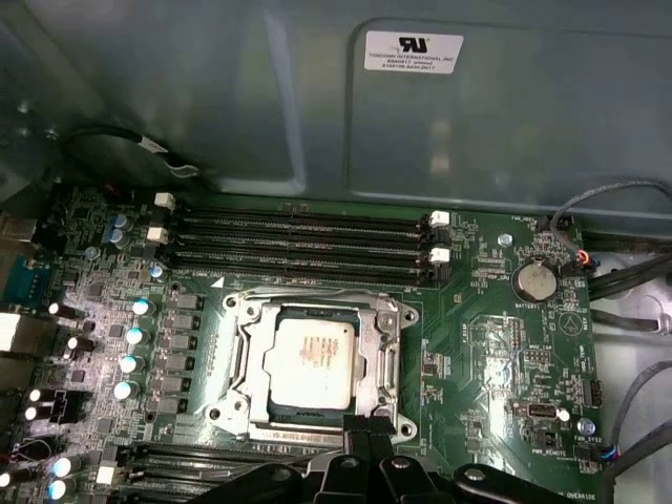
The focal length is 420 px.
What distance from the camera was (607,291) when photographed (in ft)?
0.760

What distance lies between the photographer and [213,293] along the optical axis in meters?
0.223

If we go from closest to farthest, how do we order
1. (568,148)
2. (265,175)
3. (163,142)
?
(568,148) → (163,142) → (265,175)

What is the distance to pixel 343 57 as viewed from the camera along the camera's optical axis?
13.9 centimetres

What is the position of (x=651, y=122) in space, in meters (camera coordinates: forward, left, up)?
(0.156, -0.120, 0.052)

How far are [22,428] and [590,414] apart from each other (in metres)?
0.279

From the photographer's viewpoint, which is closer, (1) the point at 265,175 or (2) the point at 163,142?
(2) the point at 163,142

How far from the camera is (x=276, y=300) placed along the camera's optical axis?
0.220 meters

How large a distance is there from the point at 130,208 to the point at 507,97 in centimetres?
20.3

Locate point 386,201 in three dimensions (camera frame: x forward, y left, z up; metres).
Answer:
(0.235, -0.030, 0.032)

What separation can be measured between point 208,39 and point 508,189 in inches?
6.20

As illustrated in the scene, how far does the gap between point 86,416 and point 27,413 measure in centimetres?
2.4

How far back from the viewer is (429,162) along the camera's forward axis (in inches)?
7.74

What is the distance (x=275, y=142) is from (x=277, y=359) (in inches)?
4.11

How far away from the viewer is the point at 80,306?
0.725ft

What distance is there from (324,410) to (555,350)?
12.2 cm

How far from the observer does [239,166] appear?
0.722 ft

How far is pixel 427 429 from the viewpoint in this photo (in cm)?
20.2

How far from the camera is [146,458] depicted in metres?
0.194

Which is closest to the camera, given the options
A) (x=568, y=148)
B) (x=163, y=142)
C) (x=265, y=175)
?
(x=568, y=148)

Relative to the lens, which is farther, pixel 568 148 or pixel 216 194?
pixel 216 194

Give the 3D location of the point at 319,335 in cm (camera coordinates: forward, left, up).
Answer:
(20.8, 0.7, -3.8)

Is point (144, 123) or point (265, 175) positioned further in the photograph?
point (265, 175)
